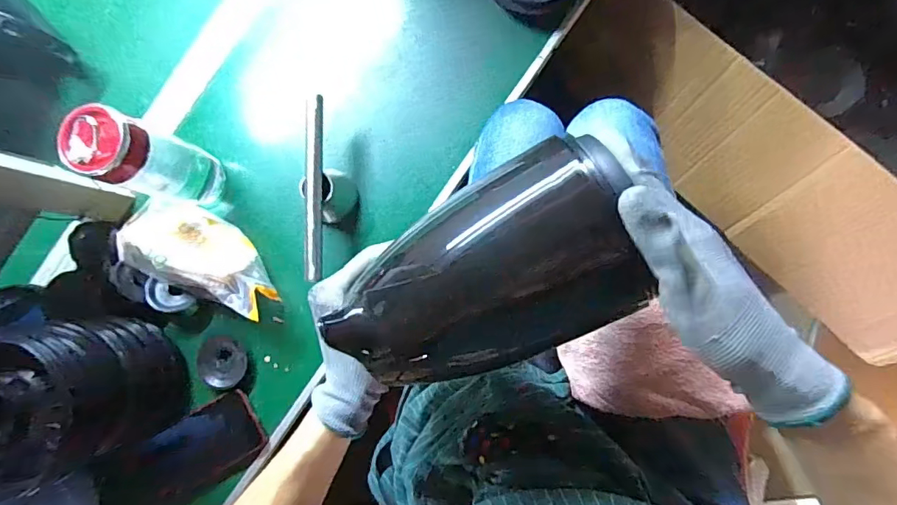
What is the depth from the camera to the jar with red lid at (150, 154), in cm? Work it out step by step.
Edges: (57, 129), (224, 184)
True size across the line of sight ≈ 18.6 cm
Size in pixels = √((224 - 57)² + (184 - 129)²) = 176 px
Focal length ≈ 490 px
Depth = focal length × true size / size in pixels = 490 × 18.6 / 176 = 51.8 cm
